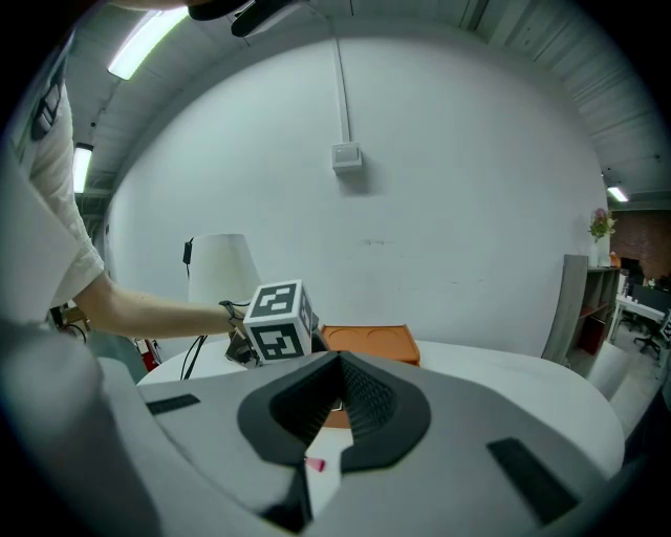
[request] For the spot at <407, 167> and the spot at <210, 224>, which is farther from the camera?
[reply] spot at <210, 224>
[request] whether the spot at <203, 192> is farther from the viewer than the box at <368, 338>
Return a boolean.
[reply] true
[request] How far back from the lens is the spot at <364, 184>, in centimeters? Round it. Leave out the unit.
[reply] 44
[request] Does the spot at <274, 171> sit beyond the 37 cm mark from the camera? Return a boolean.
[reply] true
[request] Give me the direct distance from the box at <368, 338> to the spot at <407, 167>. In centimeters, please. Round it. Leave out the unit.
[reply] 51
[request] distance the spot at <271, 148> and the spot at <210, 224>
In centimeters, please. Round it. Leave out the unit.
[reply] 41
